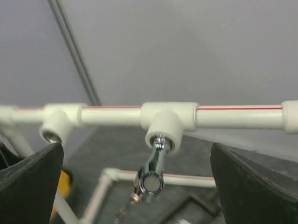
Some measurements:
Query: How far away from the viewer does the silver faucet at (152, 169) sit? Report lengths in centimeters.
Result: ~24.8 cm
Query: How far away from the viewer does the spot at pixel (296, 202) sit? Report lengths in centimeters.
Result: ~7.2 cm
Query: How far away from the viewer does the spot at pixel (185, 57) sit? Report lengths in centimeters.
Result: ~69.0 cm
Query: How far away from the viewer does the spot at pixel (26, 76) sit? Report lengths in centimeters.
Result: ~77.0 cm
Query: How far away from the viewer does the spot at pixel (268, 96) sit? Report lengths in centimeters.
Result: ~63.3 cm
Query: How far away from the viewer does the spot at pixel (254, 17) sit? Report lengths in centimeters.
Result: ~54.2 cm
